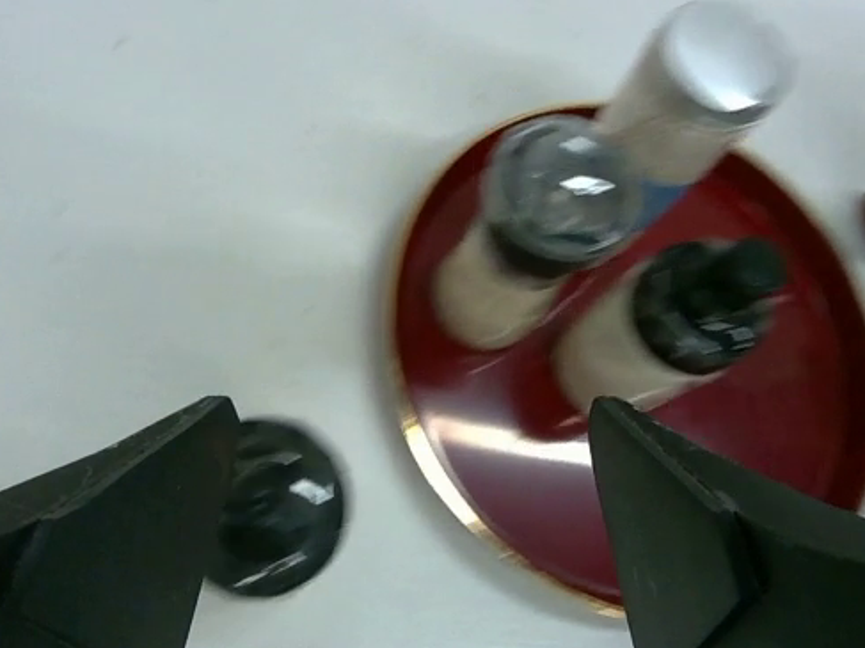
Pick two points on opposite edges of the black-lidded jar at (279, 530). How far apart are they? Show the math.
Physical size ≈ 5.8 cm
Edge pixels: (265, 598), (301, 427)
Apparent size = √((301 − 265)² + (598 − 427)²) = 175 px
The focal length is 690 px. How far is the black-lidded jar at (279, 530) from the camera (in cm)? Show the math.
Depth = focal length × physical size / apparent size = 690 × 5.8 / 175 = 22.9 cm
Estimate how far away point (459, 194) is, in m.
0.414
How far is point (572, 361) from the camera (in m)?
0.367
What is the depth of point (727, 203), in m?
0.454
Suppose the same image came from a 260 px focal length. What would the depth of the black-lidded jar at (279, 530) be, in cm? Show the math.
Depth = focal length × physical size / apparent size = 260 × 5.8 / 175 = 8.6 cm
